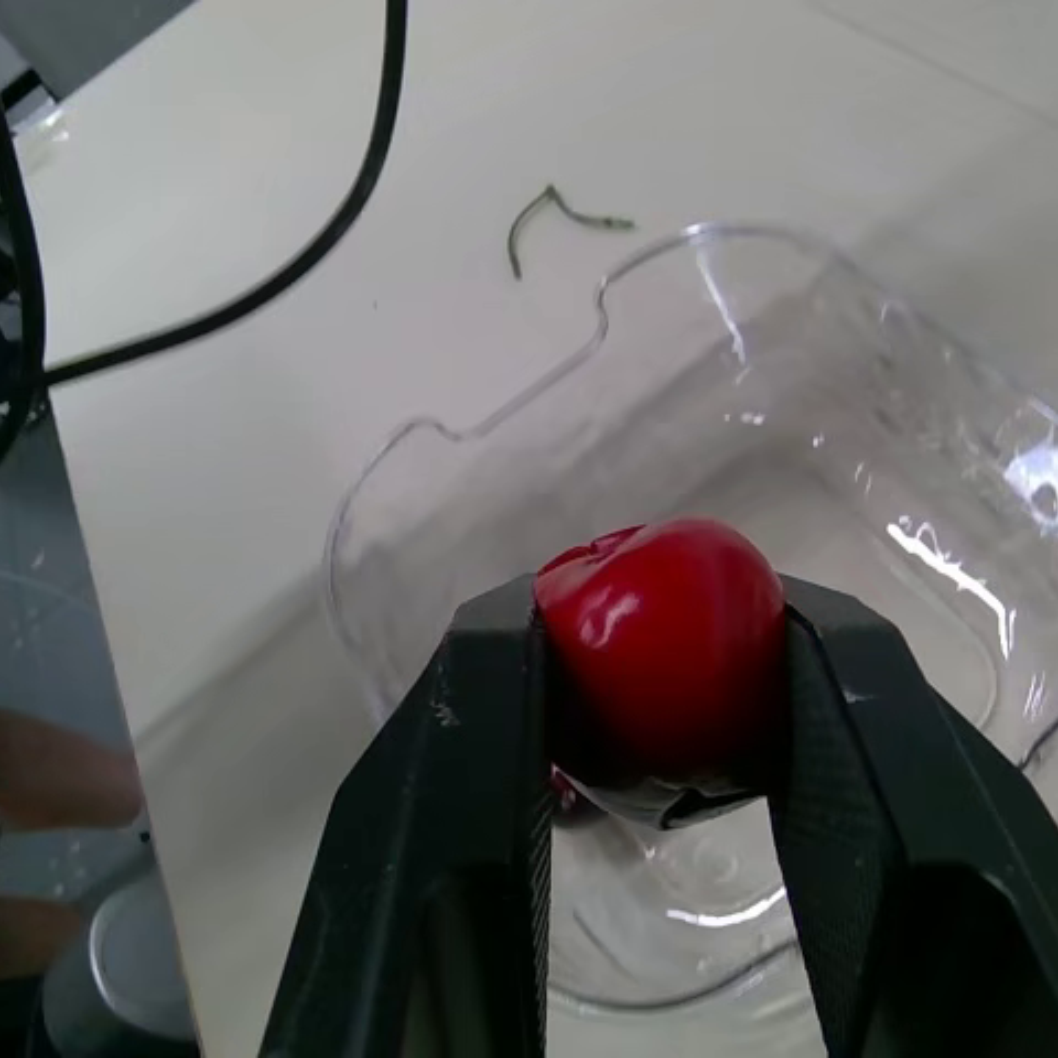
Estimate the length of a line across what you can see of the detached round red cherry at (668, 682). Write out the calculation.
True size ≈ 2.9 cm
Edges: (651, 524), (684, 820)
Size in the image = √((684 - 651)² + (820 - 524)²) = 298 px
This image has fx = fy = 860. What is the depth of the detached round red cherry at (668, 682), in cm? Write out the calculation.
Distance = focal length · true size / size in the image = 860 · 2.9 / 298 = 8.4 cm
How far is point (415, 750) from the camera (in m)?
0.07
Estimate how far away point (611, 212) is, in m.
0.34
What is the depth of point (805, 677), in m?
0.08
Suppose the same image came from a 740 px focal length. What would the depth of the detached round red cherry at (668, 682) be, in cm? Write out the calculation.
Distance = focal length · true size / size in the image = 740 · 2.9 / 298 = 7.2 cm
